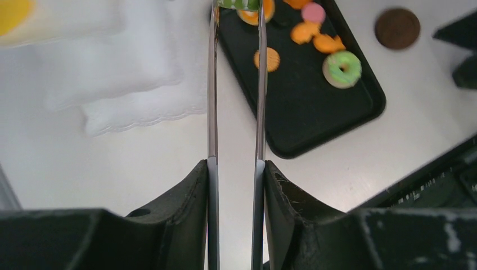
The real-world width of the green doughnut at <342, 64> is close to 69mm.
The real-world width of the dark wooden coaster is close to 91mm.
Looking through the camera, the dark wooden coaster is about 479mm away.
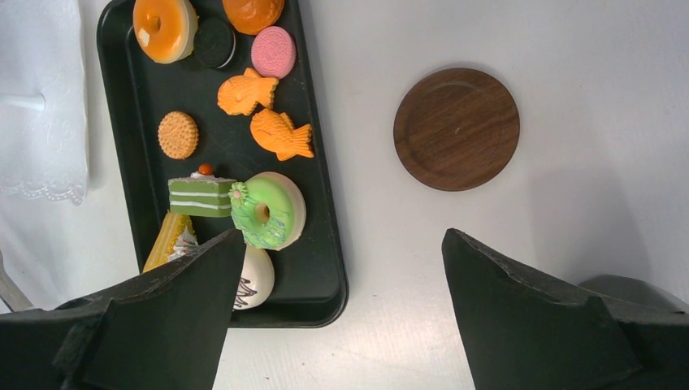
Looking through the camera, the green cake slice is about 327mm away.
